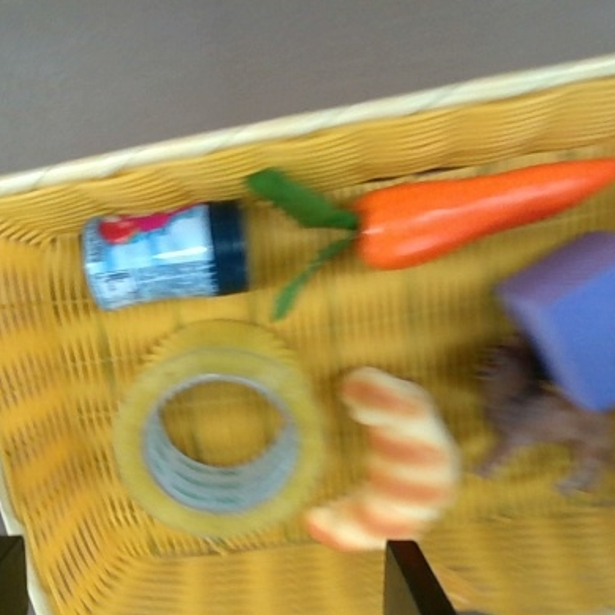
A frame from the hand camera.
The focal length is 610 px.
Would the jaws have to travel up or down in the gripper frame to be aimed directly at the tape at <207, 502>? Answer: For pointing at the tape at <207, 502>, the required vertical shift in the tool frame is down.
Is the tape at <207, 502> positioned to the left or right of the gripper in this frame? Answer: Measured against the claw, the tape at <207, 502> lies left.
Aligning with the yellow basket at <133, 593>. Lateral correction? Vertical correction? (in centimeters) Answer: For a straight-on approach to the yellow basket at <133, 593>, shift the end effector 6.3 cm left and 13.3 cm down.
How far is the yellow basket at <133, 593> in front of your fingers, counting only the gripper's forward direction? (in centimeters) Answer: In the pointing direction, the distance still to close between the jaws and the yellow basket at <133, 593> is 21.1 cm.
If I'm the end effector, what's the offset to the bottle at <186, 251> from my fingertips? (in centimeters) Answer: In the end effector's own frame, reaching the bottle at <186, 251> takes a move of 1.8 cm left, 8.3 cm up and 13.6 cm forward.
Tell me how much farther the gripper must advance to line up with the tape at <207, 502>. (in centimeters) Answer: In the gripper's forward direction, the gap from the tips to the tape at <207, 502> measures 17.2 cm.
